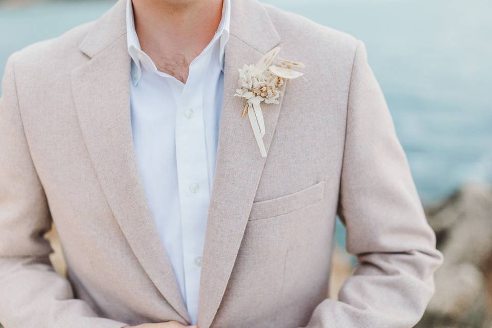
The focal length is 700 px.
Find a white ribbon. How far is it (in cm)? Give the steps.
Position in the image: (258, 127)
Edge pixels: (253, 104), (263, 157)
Size in pixels = sqrt((263 - 253)^2 + (157 - 104)^2) = 54 px
True size ≈ 6.9 cm
Distance from the camera = focal length * true size / size in pixels = 700 * 6.9 / 54 = 89.4 cm
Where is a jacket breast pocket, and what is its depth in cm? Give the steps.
Position in the image: (287, 203)
Edge pixels: (249, 215), (324, 190)
Size in pixels = sqrt((324 - 249)^2 + (215 - 190)^2) = 79 px
True size ≈ 10.3 cm
Distance from the camera = focal length * true size / size in pixels = 700 * 10.3 / 79 = 91.3 cm
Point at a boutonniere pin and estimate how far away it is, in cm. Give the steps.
Position in the image: (264, 88)
Edge pixels: (262, 156), (277, 46)
Size in pixels = sqrt((277 - 262)^2 + (156 - 46)^2) = 111 px
True size ≈ 14.2 cm
Distance from the camera = focal length * true size / size in pixels = 700 * 14.2 / 111 = 89.5 cm
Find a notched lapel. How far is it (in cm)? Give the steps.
Position in the image: (121, 159)
Edge pixels: (86, 40), (176, 319)
Size in pixels = sqrt((176 - 86)^2 + (319 - 40)^2) = 293 px
True size ≈ 38.4 cm
Distance from the camera = focal length * true size / size in pixels = 700 * 38.4 / 293 = 91.7 cm
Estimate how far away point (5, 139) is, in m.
0.955
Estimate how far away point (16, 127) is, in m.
0.949
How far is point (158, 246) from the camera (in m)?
0.923
